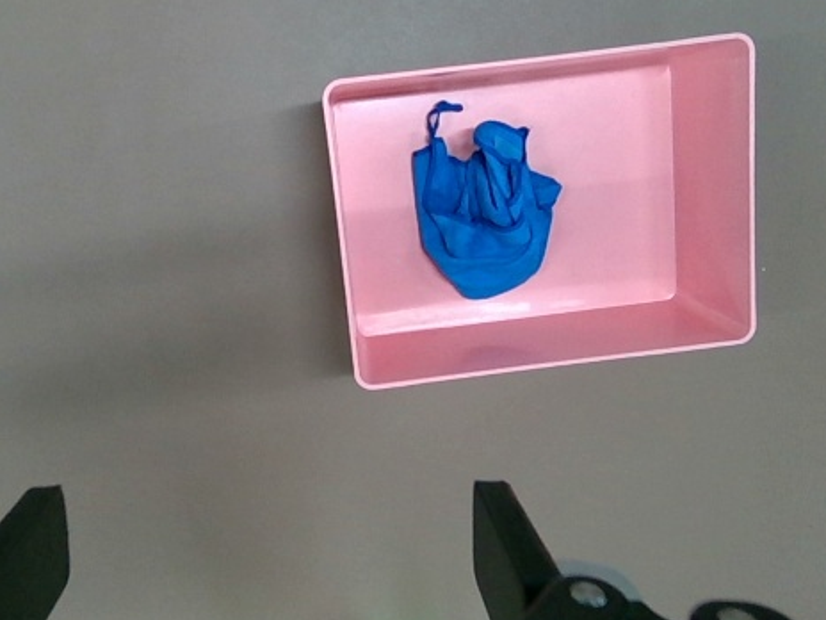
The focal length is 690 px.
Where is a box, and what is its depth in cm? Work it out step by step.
Position in the image: (641, 130)
Edge pixels: (339, 236), (751, 188)
Size in pixels = sqrt((751 - 339)^2 + (236 - 188)^2) = 415 px
True size: about 33.0 cm
Depth = focal length * true size / size in pixels = 690 * 33.0 / 415 = 54.9 cm
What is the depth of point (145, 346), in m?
0.64
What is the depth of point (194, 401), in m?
0.65
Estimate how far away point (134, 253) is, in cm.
62.1
